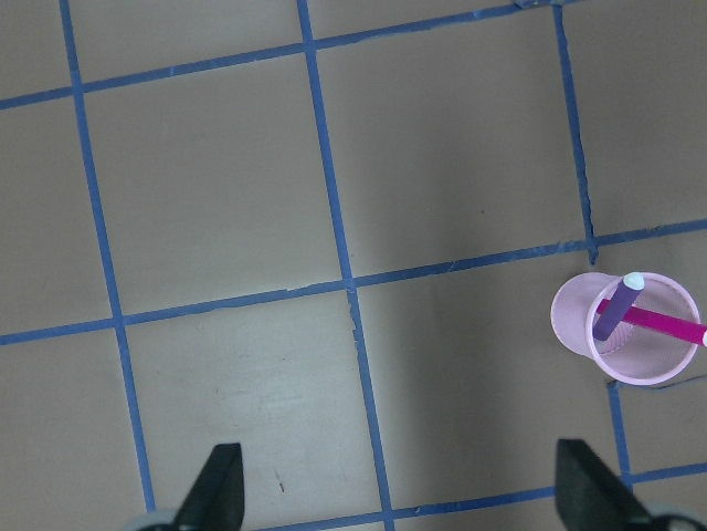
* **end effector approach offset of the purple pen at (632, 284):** 24.0cm
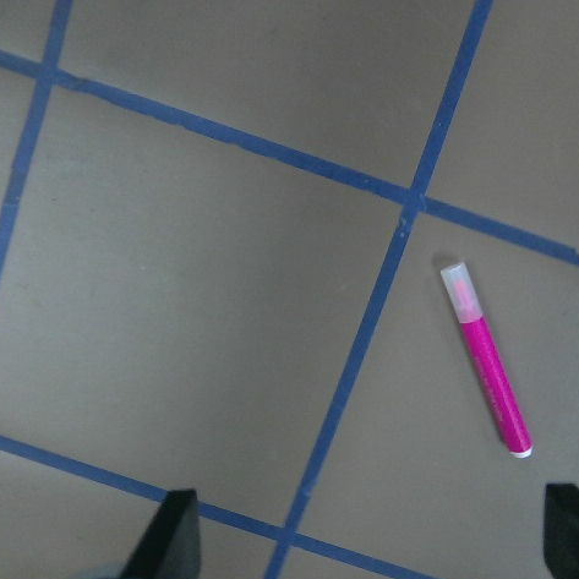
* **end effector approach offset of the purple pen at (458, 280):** 19.6cm
